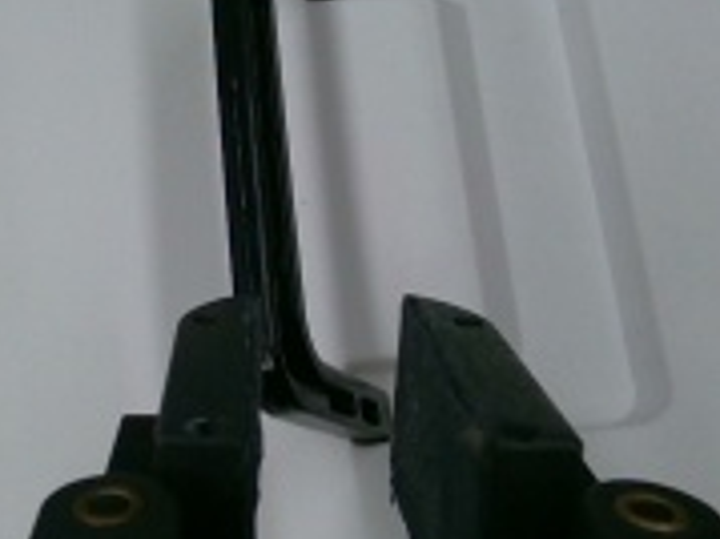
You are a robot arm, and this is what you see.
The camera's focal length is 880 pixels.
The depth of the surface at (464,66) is nineteen centimetres.
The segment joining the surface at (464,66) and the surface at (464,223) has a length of four centimetres.
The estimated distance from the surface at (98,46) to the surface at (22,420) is eight centimetres.
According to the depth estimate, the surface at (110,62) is eighteen centimetres from the camera.
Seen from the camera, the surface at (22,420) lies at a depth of sixteen centimetres.
